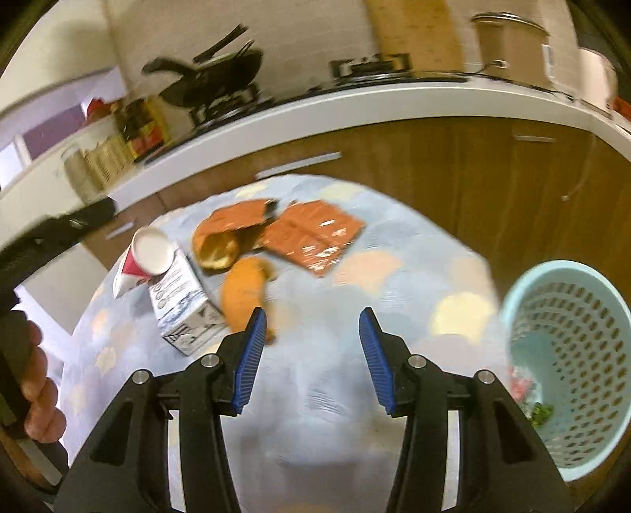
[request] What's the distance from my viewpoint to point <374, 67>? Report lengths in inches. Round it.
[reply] 18
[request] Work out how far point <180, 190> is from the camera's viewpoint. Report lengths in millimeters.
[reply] 413
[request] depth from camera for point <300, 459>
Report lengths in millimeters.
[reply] 115
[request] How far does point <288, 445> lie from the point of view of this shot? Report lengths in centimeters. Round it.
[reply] 12
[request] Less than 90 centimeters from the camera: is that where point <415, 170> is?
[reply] Yes
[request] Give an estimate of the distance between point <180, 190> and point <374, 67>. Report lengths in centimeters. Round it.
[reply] 54
